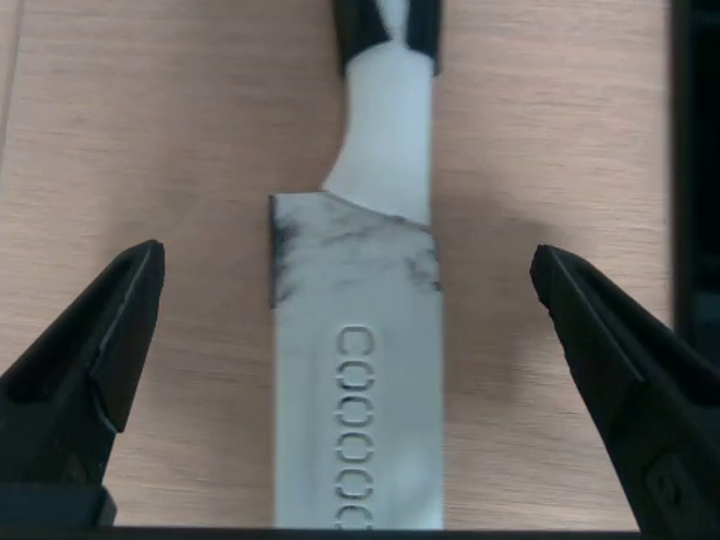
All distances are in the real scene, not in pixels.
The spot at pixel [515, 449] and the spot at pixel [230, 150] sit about thirteen centimetres from each other.
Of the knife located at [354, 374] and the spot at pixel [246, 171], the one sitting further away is the spot at pixel [246, 171].
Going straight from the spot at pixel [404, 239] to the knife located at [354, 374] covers four centimetres.
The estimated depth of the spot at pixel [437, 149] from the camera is sixteen centimetres.
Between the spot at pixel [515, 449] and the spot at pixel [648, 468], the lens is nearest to the spot at pixel [648, 468].
